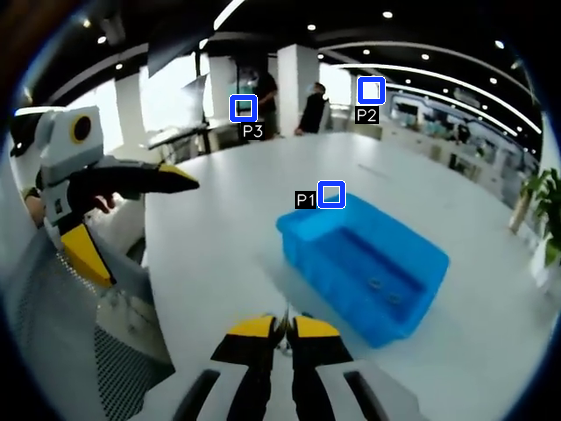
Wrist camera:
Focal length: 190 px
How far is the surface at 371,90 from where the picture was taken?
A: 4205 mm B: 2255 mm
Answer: A
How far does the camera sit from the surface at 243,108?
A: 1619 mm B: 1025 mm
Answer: A
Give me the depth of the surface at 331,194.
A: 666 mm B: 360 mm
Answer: B
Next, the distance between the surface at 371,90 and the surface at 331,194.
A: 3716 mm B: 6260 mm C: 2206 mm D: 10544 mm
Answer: B
